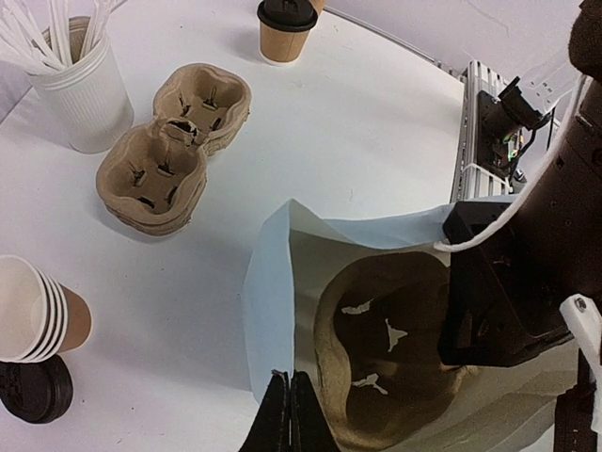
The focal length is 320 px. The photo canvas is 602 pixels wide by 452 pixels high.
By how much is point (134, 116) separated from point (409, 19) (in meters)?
0.56

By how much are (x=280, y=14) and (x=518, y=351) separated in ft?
1.50

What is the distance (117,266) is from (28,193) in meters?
0.18

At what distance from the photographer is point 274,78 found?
46.6cm

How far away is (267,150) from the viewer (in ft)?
1.37

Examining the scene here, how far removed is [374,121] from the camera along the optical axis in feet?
1.55

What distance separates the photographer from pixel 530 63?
0.51m

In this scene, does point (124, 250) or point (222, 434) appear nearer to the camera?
point (222, 434)

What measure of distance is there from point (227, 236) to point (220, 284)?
57 millimetres

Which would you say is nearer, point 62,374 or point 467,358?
point 467,358

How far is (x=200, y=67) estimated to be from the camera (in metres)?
0.36

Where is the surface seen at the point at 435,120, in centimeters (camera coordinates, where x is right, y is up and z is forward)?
(25.1, 17.5, 50.2)

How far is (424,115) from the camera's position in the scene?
1.643ft

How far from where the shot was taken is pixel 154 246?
34.8 centimetres

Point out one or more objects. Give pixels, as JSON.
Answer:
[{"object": "pulp tray", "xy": [386, 348]}]

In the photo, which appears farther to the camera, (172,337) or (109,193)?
(172,337)

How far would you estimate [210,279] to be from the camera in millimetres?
348

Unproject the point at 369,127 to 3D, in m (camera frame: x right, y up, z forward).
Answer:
(0.117, 0.141, 0.464)
